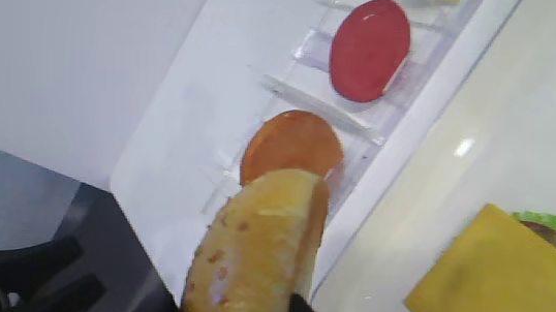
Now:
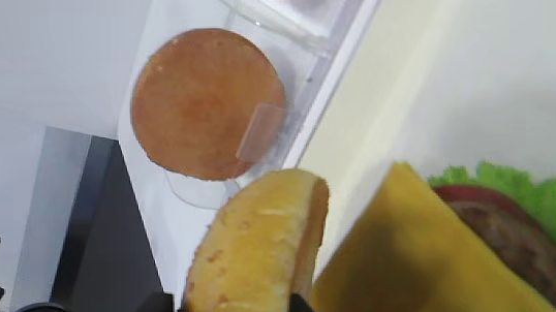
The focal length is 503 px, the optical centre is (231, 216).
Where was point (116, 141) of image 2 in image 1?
[108, 192]
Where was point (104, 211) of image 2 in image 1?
[82, 255]
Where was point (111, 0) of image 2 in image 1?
[131, 73]
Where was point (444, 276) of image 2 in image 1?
[527, 262]
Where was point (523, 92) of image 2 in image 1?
[536, 178]
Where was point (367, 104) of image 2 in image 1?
[422, 176]
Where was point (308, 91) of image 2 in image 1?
[361, 165]
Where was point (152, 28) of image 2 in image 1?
[165, 102]
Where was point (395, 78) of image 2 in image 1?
[441, 162]
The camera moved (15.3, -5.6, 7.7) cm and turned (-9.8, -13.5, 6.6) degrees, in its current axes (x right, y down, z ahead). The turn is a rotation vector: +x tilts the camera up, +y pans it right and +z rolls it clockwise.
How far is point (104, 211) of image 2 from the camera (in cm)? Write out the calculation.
In image 1: (82, 255)
Lens distortion: small
Corrected for the turn = (82, 255) rotated by (9.8, 13.5, -6.6) degrees = (205, 178)
Parallax in x = 205 - 104 = 101 px
Pixels from centre = 205 - 231 = -26 px
Depth = (focal length × move right - pixels from centre × move ahead) / parallax = (503 × 15.3 - (-26) × 7.7) / 101 = (7695.9 - (-200.2)) / 101 = 7896.1 / 101 = 78.2 cm
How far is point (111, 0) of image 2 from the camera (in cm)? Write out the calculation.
In image 1: (131, 73)
Lens distortion: small
Corrected for the turn = (131, 73) rotated by (9.8, 13.5, -6.6) degrees = (227, -15)
Parallax in x = 227 - 111 = 116 px
Pixels from centre = 227 - 231 = -4 px
Depth = (focal length × move right - pixels from centre × move ahead) / parallax = (503 × 15.3 - (-4) × 7.7) / 116 = (7695.9 - (-30.8)) / 116 = 7726.7 / 116 = 66.6 cm
